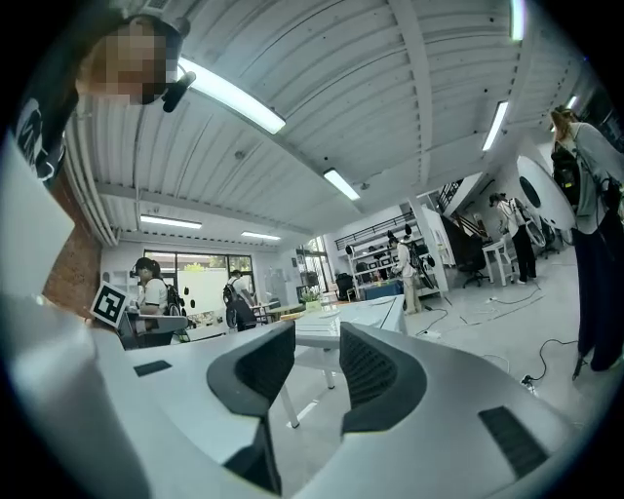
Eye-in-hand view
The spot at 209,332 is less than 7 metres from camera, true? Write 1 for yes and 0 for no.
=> 1
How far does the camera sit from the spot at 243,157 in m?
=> About 1.78 metres
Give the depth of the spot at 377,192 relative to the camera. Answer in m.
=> About 3.54 metres
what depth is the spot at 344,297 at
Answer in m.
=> About 4.11 metres
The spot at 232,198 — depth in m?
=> About 2.56 metres
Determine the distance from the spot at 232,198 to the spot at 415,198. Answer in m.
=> About 4.39 metres
